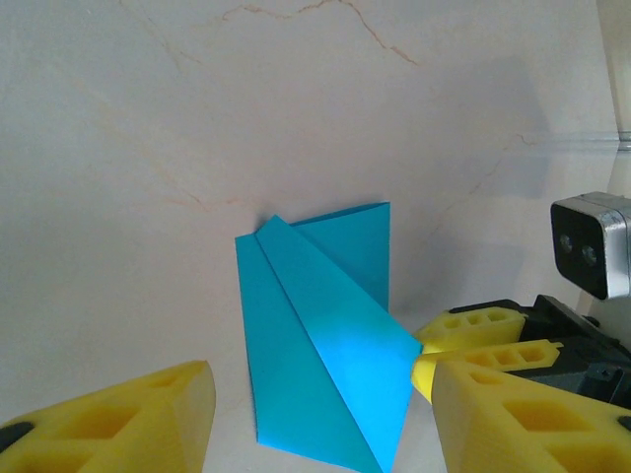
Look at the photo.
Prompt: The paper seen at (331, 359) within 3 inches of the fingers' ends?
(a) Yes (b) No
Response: (b)

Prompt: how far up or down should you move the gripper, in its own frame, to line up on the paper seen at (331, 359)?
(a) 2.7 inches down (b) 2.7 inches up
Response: (a)

